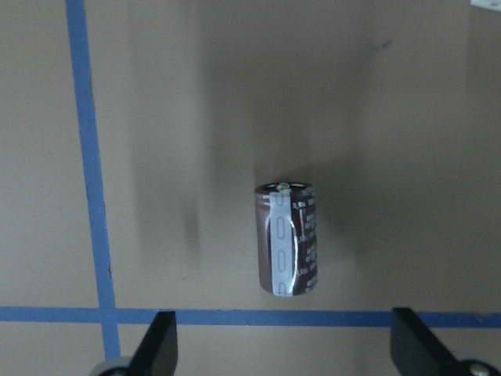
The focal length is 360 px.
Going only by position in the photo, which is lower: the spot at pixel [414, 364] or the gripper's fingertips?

the spot at pixel [414, 364]

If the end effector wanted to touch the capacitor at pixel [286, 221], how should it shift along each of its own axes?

right by 0.3 cm, up by 4.2 cm, forward by 1.2 cm

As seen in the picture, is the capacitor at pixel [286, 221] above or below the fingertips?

above

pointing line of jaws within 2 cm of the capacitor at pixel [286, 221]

no

